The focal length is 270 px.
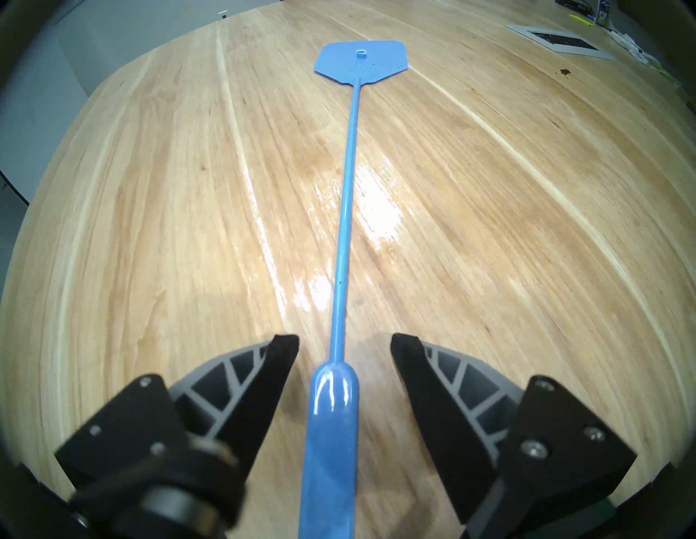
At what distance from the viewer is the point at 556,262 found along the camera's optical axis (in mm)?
140

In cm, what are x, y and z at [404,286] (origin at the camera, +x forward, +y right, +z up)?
(14.1, 3.1, -1.0)

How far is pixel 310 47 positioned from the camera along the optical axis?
321 millimetres

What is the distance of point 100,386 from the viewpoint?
126 millimetres

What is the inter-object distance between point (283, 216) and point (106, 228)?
0.158 metres

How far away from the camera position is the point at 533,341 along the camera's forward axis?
0.395 feet

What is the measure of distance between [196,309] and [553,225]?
222 millimetres

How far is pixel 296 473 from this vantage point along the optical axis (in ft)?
0.338

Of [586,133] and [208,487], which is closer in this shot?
[208,487]

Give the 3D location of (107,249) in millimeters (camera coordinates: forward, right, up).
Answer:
(176, -184, 14)

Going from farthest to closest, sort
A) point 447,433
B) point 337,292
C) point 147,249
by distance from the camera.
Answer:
1. point 147,249
2. point 337,292
3. point 447,433

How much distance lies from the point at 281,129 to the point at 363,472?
24.9 cm

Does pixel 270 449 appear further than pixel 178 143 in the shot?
No

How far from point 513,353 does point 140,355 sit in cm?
19.9

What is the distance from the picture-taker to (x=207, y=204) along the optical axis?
186 mm

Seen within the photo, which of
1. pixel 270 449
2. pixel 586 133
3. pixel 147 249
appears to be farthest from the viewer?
pixel 586 133

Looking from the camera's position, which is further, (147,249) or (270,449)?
(147,249)

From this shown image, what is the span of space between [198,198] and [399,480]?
215mm

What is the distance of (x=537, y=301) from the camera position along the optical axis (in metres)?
0.130

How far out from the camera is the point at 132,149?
24.4cm

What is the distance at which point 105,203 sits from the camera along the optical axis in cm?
20.5

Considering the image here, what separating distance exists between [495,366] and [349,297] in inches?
3.09

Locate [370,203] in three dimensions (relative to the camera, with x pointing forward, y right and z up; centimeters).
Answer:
(17.2, 1.6, 4.2)
